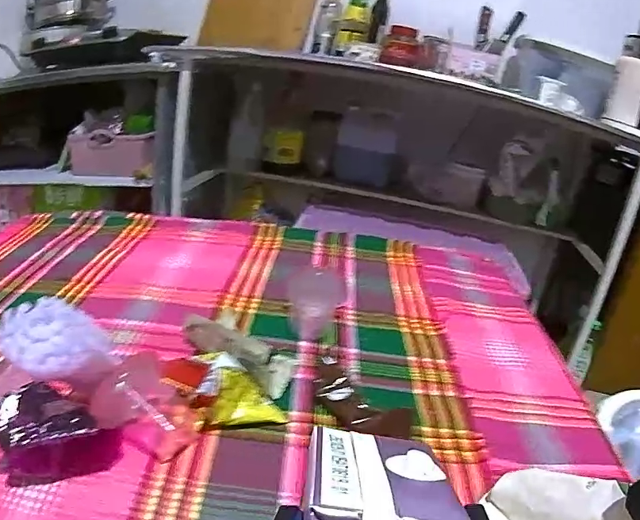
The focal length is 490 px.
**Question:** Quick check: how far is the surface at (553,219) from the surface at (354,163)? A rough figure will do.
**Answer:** roughly 0.57 meters

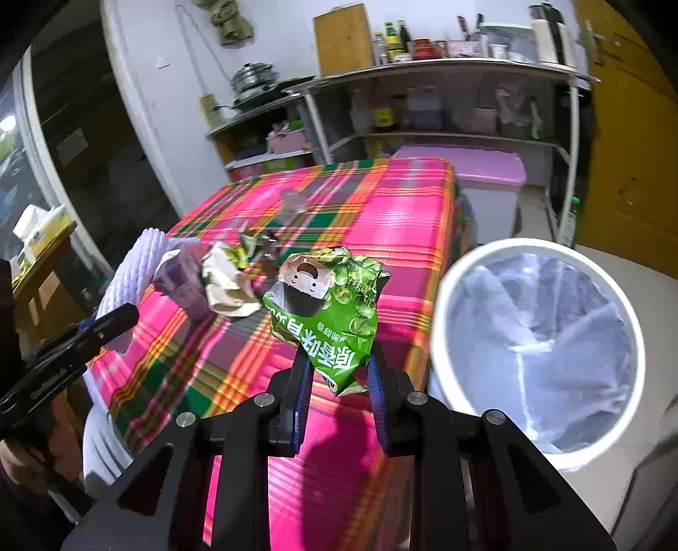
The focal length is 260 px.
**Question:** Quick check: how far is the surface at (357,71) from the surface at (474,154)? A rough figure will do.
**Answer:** roughly 0.56 meters

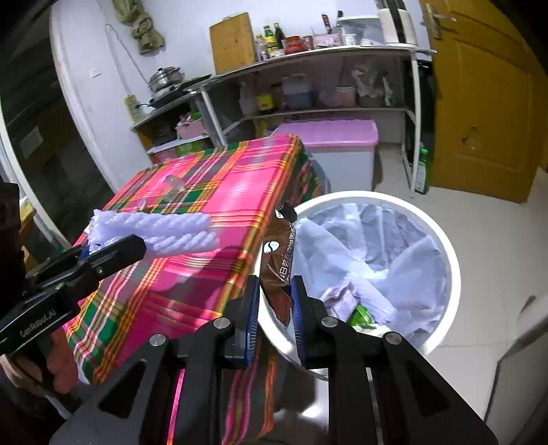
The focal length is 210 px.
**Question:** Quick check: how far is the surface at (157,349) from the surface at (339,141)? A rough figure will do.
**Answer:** roughly 0.91 meters

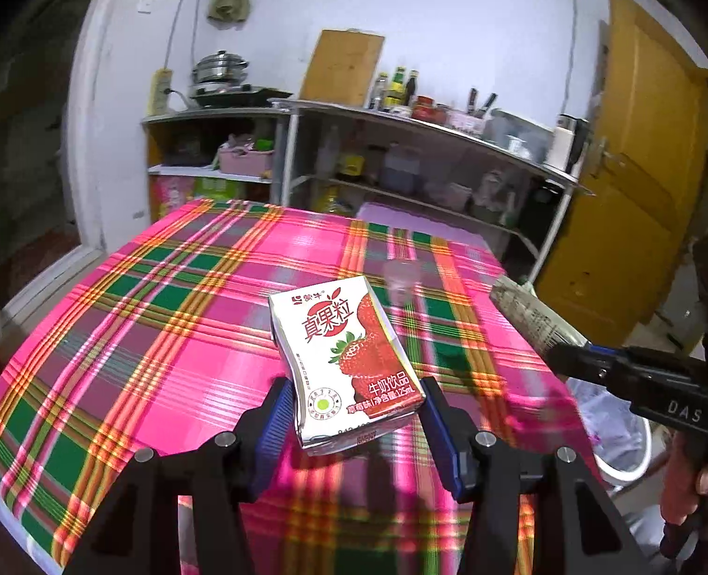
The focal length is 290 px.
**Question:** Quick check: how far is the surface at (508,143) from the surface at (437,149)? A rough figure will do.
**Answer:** roughly 0.45 meters

